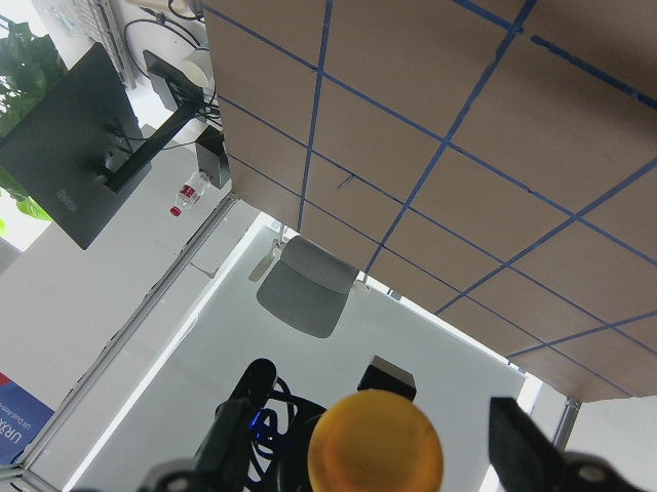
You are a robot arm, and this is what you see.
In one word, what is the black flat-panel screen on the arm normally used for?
Displaying
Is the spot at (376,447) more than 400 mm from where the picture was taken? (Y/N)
N
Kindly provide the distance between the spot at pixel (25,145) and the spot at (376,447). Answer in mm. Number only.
985
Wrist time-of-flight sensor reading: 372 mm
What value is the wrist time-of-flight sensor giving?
The wrist time-of-flight sensor reads 372 mm.
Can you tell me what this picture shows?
A tilted view of a workspace shows a brown board marked with a grid of dark tape, a monitor on an arm, a small plastic bottle, a leafy plant and a round orange object near the gripper.
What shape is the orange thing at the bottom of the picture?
Round, like a ball
